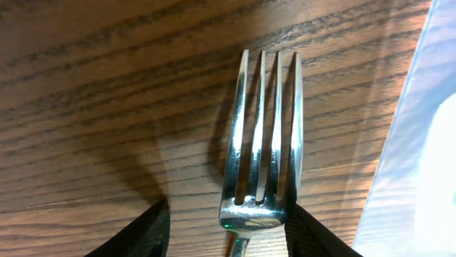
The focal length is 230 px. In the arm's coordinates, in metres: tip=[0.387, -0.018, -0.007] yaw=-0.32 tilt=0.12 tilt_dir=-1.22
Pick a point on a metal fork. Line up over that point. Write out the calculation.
Metal fork: pixel (273, 160)
Spot straight below the gripper: (226, 211)
Gap right in the picture ≈ 0.016 m
Gap up in the picture ≈ 0.029 m
Picture right, in the arm's axes = (cos(yaw), sin(yaw)) = (cos(-0.32), sin(-0.32)) = (0.949, -0.315)
Picture up, in the arm's axes = (-sin(yaw), cos(yaw)) = (0.315, 0.949)
Move = gap right × picture right + gap up × picture up = 0.016 × (0.949, -0.315) + 0.029 × (0.315, 0.949) = (0.024, 0.022) m
New position = tip + move = (0.387, -0.018) + (0.024, 0.022) = (0.411, 0.004) m
Length of the move = √(0.024² + 0.022²) = 0.033 m
Lined up already (within 0.02 m)? 0.033 ≥ 0.02, so no
